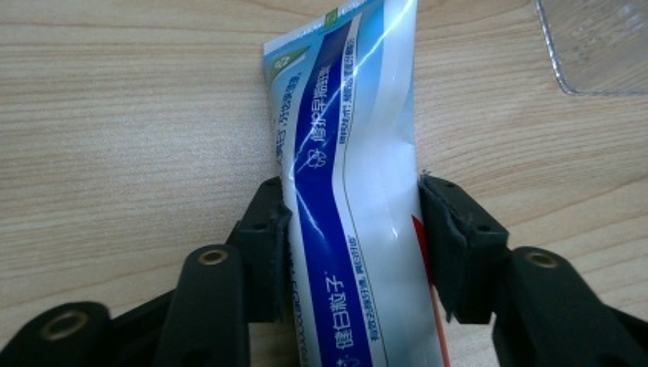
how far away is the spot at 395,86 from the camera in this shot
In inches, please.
Close to 3.5 inches.

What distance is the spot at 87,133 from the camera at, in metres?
That's 0.109 metres.

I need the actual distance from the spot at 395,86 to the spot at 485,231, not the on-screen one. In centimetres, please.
They're about 4.4 centimetres apart.

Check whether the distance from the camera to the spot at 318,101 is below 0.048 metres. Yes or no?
No

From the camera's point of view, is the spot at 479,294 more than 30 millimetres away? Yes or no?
Yes

